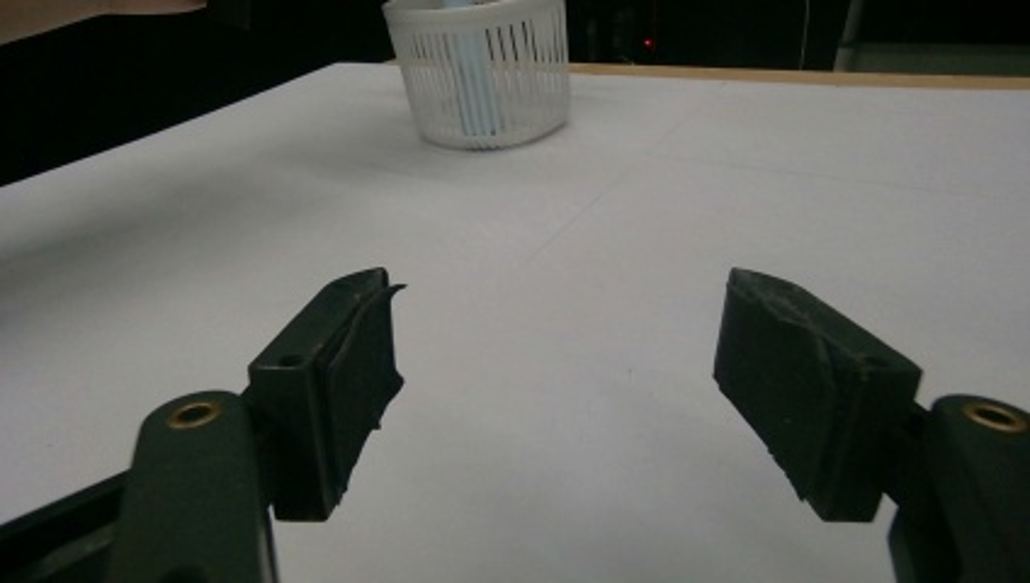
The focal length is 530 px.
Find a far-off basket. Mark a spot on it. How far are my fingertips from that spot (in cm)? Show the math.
Where the fingertips would meet: at (555, 322), depth: about 11.2 cm
Far-off basket: at (487, 66), depth: about 33.1 cm
Ahead = object depth - fingertip depth = 33.1 - 11.2 = 21.9 cm
Right of the fingertips: about -2.6 cm
Down from the fingertips: about -14.8 cm
Straight-line distance = sqrt(ahead^2 + right^2 + down^2) = sqrt(21.9^2 + (-2.6)^2 + (-14.8)^2) = 26.6 cm
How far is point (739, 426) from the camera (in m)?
0.17
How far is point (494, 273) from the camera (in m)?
0.25
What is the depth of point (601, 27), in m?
1.75
